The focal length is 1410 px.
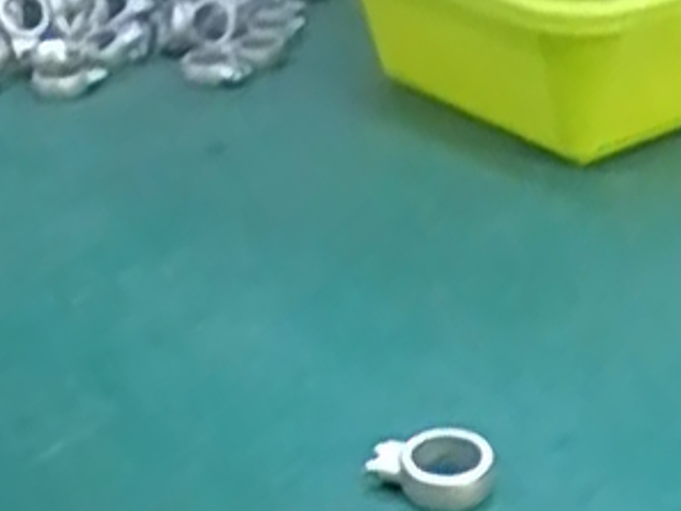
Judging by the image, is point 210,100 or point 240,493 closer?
point 240,493

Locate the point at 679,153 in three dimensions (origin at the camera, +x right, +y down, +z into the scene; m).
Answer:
(0.141, -0.043, 0.583)

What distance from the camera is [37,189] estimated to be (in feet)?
1.844

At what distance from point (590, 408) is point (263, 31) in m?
0.352

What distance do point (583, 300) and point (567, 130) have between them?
0.323 feet

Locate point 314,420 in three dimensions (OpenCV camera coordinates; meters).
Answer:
(-0.008, 0.050, 0.428)

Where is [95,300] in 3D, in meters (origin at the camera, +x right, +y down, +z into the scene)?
(-0.085, 0.016, 0.492)

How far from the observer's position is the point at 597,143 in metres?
0.561

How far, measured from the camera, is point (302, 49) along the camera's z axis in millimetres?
710

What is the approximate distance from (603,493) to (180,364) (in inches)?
5.73

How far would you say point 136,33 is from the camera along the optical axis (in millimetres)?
716

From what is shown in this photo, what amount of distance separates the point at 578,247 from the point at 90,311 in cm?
17.5

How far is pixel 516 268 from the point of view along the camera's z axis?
49.5cm

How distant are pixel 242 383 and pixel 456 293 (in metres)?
0.086

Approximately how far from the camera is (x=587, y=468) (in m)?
0.397

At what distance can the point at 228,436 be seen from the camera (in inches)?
16.47

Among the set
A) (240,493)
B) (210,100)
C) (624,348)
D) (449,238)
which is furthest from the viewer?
(210,100)

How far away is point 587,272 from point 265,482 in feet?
0.508

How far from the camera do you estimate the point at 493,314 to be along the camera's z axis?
472 millimetres

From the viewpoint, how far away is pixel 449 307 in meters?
0.480

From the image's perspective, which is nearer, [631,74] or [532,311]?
[532,311]

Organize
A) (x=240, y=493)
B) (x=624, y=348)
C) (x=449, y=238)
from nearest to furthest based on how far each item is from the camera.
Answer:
1. (x=240, y=493)
2. (x=624, y=348)
3. (x=449, y=238)

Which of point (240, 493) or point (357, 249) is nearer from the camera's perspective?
point (240, 493)
